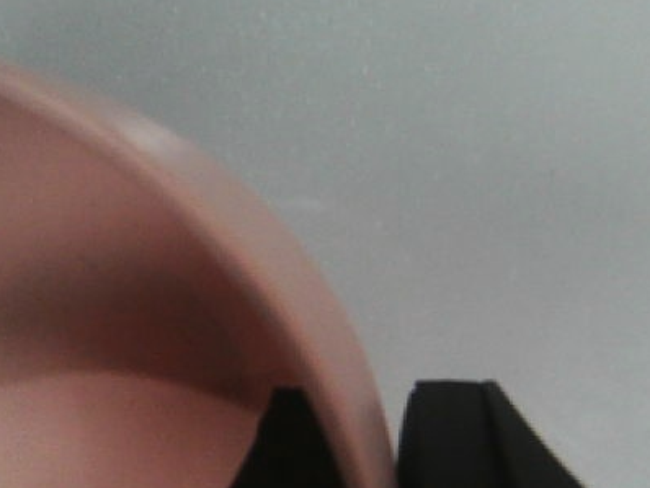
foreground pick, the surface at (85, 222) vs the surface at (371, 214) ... The surface at (85, 222)
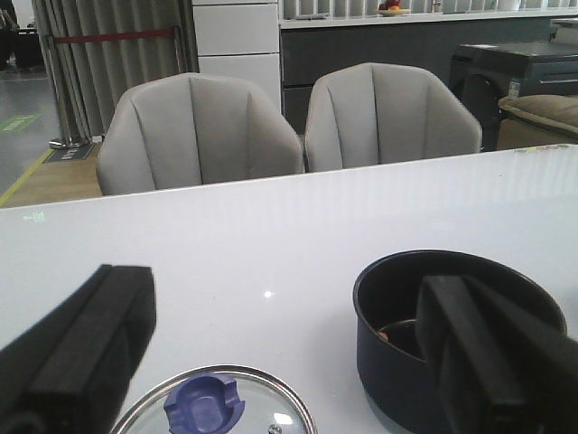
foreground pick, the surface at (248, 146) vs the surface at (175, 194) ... The surface at (175, 194)
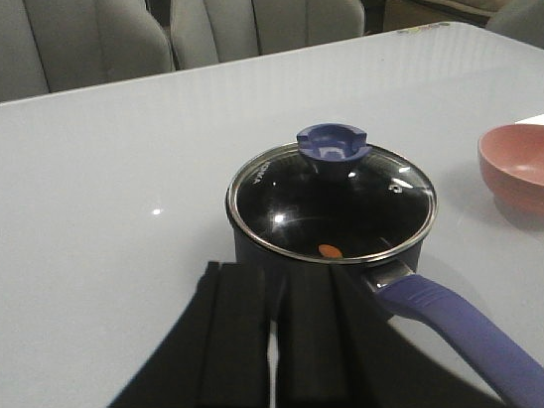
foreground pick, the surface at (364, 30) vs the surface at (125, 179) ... The surface at (125, 179)
